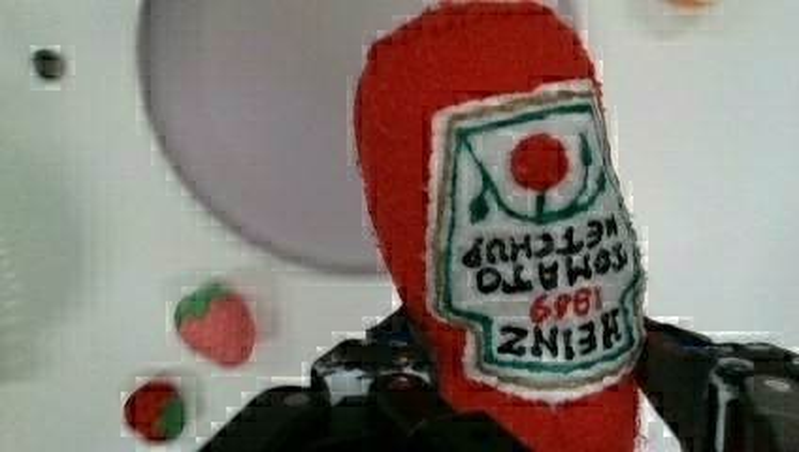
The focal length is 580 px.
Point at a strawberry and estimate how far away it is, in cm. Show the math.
Position in the image: (215, 324)
Edge pixels: (197, 292), (237, 363)
Span in the image = sqrt((237 - 197)^2 + (363 - 292)^2) = 81 px
Actual span ≈ 5.2 cm
Depth = focal length * actual span / span in the image = 580 * 5.2 / 81 = 37.2 cm
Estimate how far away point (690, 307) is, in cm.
33.6
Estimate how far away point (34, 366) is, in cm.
40.1
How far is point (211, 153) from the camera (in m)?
0.37
